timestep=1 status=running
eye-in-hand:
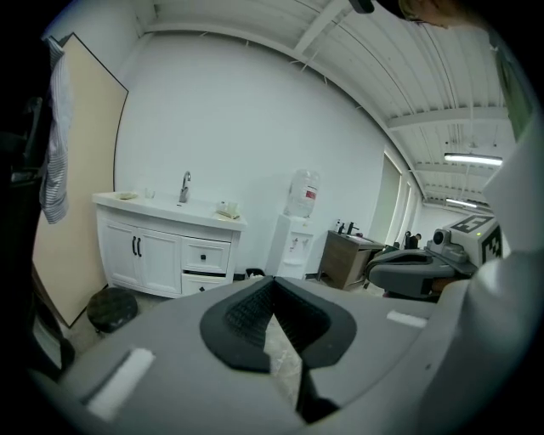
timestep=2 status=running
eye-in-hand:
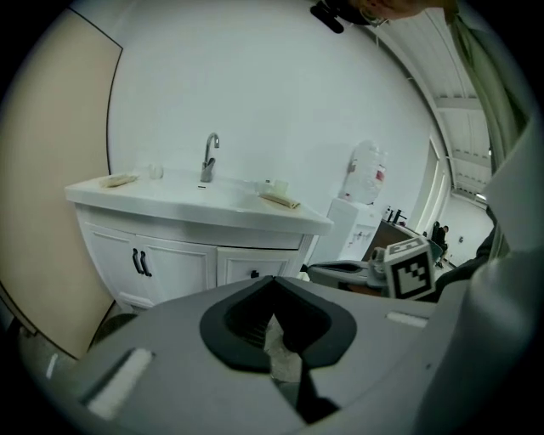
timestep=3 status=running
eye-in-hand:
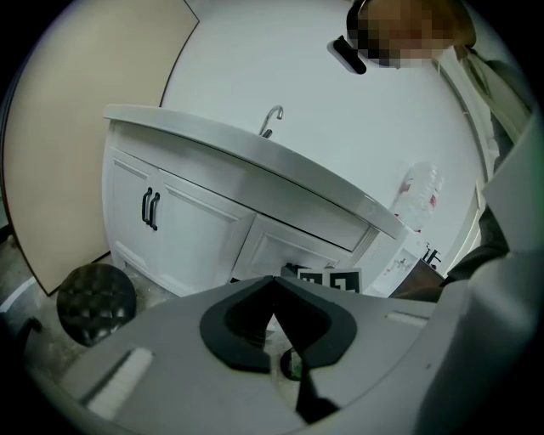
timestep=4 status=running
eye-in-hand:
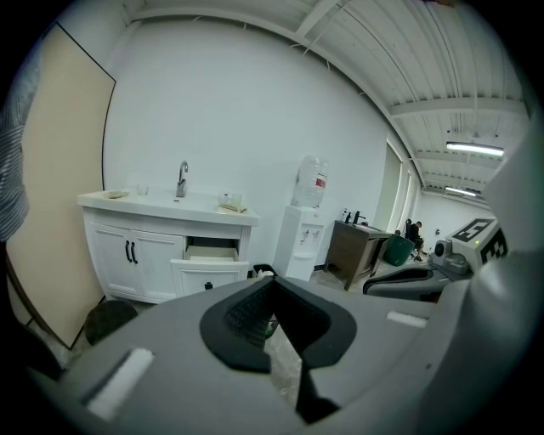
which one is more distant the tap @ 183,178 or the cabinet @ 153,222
the tap
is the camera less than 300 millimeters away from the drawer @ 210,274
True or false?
false
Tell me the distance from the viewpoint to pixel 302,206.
1089 millimeters
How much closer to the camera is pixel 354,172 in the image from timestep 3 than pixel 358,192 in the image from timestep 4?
956 millimeters
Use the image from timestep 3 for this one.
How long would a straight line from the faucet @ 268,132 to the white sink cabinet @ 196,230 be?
496 millimeters
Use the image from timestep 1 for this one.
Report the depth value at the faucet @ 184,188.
894 millimeters
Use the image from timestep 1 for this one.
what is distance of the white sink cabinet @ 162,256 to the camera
610 millimeters
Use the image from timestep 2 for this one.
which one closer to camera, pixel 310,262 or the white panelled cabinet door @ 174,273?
the white panelled cabinet door @ 174,273
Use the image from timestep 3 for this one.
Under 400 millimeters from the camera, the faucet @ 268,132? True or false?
false
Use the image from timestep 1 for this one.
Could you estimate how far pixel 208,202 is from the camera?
1063 millimeters
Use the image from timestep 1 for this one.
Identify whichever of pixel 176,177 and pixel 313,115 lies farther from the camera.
pixel 313,115
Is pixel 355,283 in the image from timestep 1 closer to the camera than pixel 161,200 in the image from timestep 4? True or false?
false
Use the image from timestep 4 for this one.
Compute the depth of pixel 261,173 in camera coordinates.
1059 millimeters
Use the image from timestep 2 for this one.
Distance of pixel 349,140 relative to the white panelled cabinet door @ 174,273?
1301 millimeters
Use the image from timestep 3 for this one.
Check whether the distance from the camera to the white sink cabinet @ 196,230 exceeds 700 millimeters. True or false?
false
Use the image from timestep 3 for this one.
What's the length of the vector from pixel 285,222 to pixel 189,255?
302 millimeters
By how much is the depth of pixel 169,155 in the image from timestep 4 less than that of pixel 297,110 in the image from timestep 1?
402 millimeters
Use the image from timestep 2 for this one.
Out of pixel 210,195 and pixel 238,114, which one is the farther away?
pixel 238,114
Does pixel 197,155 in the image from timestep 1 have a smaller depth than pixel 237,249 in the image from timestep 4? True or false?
false
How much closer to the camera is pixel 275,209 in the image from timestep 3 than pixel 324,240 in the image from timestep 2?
708 millimeters
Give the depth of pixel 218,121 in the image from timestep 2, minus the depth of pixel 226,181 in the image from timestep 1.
-487 millimeters
